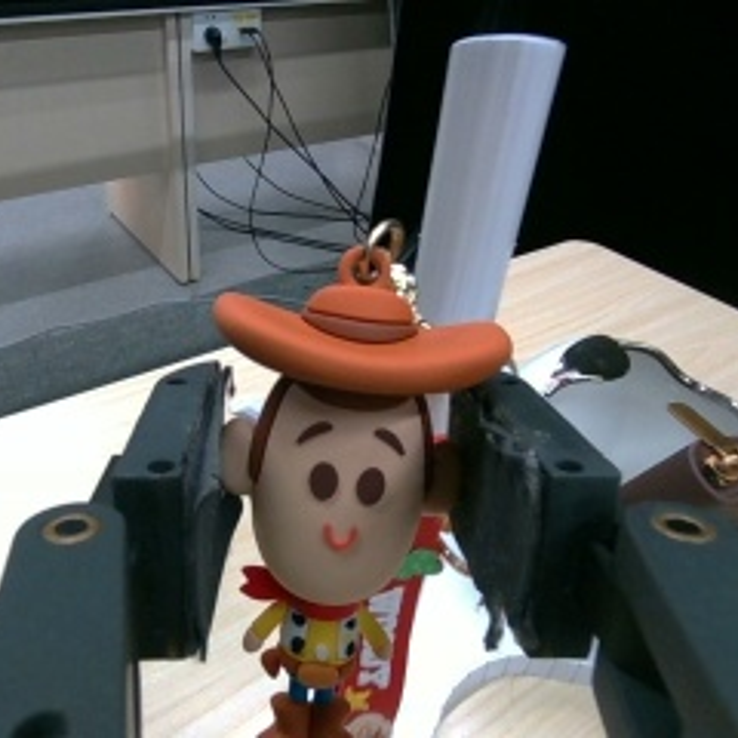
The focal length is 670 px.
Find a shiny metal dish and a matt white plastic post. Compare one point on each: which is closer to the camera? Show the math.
Shiny metal dish: pixel (631, 404), depth ≈ 27.4 cm
Matt white plastic post: pixel (484, 167), depth ≈ 12.6 cm
Comparison: 12.6 < 27.4
Closer: matt white plastic post
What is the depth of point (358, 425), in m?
0.09
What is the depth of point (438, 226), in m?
0.14
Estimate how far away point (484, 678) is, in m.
0.29
